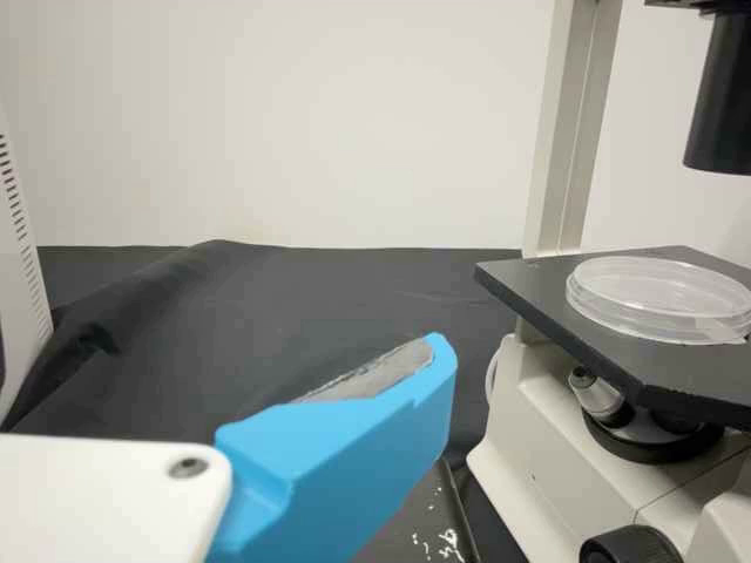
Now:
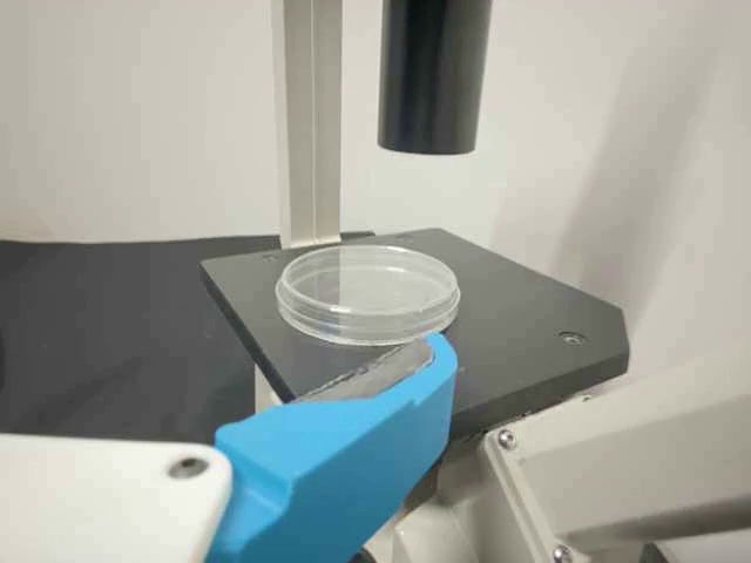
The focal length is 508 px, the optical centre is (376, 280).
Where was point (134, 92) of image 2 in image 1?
[351, 119]
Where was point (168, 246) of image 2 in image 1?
[363, 255]
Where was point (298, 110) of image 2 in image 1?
[563, 136]
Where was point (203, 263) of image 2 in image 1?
[479, 264]
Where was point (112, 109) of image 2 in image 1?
[331, 134]
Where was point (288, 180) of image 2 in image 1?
[543, 197]
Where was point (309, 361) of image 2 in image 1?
[628, 353]
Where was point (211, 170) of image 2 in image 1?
[406, 188]
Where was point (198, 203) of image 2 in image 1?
[391, 217]
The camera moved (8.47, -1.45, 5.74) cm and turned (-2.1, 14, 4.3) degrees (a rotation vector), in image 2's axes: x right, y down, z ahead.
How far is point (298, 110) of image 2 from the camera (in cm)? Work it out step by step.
Match in image 1: (563, 136)
Lens distortion: small
Without the rotation = (563, 136) rotated by (2.1, -14, -4.3) degrees = (421, 115)
Shift in x = 421 − 298 = 123 px
Pixels from centre = 421 − 376 = 45 px
Depth = (focal length × move right − pixels from centre × move ahead) / shift = (508 × 8.47 − 45 × 5.74) / 123 = (4302.76 − 258.3) / 123 = 4044.46 / 123 = 32.9 cm
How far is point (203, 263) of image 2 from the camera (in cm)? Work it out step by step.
Match in image 1: (479, 264)
Lens distortion: small
Without the rotation = (479, 264) rotated by (2.1, -14, -4.3) degrees = (352, 243)
Shift in x = 352 − 203 = 149 px
Pixels from centre = 352 − 376 = -24 px
Depth = (focal length × move right − pixels from centre × move ahead) / shift = (508 × 8.47 − (-24) × 5.74) / 149 = (4302.76 − (-137.76)) / 149 = 4440.52 / 149 = 29.8 cm
